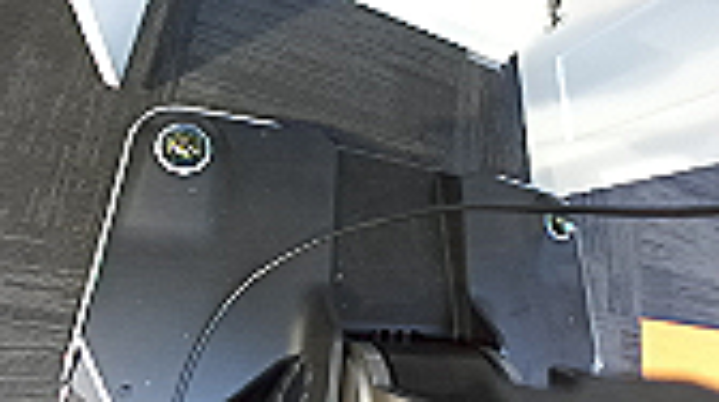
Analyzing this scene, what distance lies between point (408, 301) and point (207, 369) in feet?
0.828

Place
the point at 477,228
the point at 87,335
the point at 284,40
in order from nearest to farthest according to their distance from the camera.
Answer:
1. the point at 87,335
2. the point at 477,228
3. the point at 284,40

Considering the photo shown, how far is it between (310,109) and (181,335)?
0.529 meters

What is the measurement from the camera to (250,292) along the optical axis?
1.302ft

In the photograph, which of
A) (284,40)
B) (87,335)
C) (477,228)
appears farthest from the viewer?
(284,40)

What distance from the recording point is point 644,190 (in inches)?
43.57

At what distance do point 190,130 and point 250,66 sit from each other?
1.254 ft

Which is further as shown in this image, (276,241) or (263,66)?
(263,66)

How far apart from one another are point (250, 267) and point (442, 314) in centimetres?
26.4

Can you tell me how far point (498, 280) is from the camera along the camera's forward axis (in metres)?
0.538

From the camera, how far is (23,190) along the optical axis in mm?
561

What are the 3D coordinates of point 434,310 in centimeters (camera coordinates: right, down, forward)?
(10.6, 13.1, 51.0)

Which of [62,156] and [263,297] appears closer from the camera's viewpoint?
[263,297]

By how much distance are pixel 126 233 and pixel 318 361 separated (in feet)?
0.738

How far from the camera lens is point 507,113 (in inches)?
39.03

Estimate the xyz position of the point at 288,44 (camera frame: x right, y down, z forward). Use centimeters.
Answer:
(-13.2, -33.8, 77.5)

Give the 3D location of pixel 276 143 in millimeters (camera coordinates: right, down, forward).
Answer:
(-94, -82, 459)

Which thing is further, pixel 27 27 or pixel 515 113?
pixel 515 113

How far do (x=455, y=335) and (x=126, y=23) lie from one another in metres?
0.629

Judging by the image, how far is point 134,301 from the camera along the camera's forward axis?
0.353m

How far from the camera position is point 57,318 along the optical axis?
553 mm

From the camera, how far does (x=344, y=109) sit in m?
0.805

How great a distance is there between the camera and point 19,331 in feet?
1.752
